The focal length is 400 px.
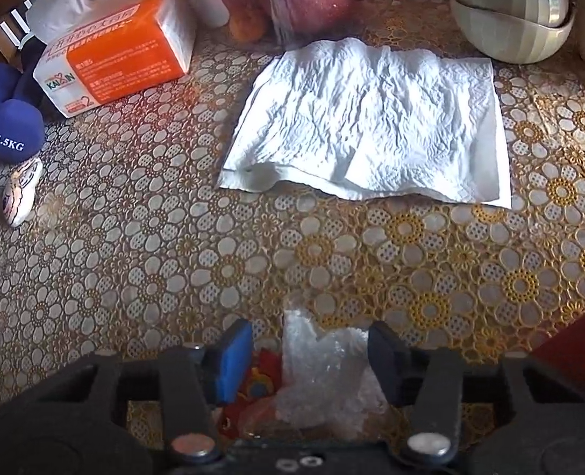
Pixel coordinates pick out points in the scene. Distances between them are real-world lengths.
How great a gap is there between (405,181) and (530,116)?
0.105 m

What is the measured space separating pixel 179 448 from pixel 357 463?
27mm

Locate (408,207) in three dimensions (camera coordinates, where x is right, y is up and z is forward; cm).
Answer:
(6.2, 1.6, 20.8)

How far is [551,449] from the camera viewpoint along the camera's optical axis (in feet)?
0.155

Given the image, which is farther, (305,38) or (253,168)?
(305,38)

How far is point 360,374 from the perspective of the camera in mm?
154

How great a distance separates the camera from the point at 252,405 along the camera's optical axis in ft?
0.545

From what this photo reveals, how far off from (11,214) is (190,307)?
0.596 feet

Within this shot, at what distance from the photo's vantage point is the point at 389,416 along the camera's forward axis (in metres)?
0.153

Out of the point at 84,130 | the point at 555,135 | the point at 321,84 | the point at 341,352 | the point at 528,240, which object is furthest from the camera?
the point at 84,130

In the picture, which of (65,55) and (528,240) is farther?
(65,55)

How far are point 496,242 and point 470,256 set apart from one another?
0.053 feet

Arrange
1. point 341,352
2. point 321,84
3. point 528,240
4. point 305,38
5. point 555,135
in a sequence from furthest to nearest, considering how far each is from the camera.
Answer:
point 305,38, point 321,84, point 555,135, point 528,240, point 341,352

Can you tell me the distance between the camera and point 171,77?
11.86 inches

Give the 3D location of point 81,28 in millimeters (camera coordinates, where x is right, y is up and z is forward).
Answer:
(-180, 174, 271)

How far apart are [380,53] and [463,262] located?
0.162 m

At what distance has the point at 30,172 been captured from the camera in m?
0.265

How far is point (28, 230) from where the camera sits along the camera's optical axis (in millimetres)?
276

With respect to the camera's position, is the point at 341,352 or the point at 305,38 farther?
the point at 305,38

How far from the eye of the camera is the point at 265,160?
23.0 centimetres

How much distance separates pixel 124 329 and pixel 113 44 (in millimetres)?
212

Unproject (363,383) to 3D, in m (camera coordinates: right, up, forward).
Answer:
(0.028, -0.059, 0.153)

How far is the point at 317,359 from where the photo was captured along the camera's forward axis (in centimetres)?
15.9
